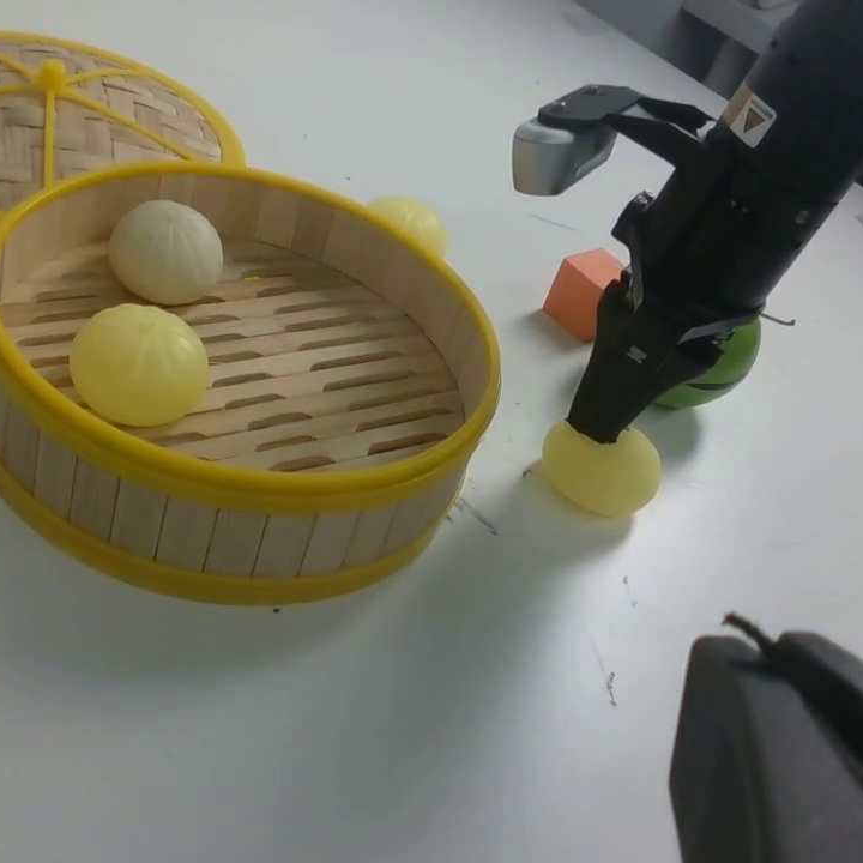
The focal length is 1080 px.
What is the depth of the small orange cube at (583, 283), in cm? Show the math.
Physical size ≈ 5.1 cm
Edge pixels: (565, 328), (599, 248)
Size in the image = √((599 - 565)² + (328 - 248)²) = 87 px
Depth = focal length · physical size / size in the image = 1080 · 5.1 / 87 = 63.3 cm
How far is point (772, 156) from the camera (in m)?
0.384
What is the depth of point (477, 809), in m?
0.388
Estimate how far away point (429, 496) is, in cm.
43.4
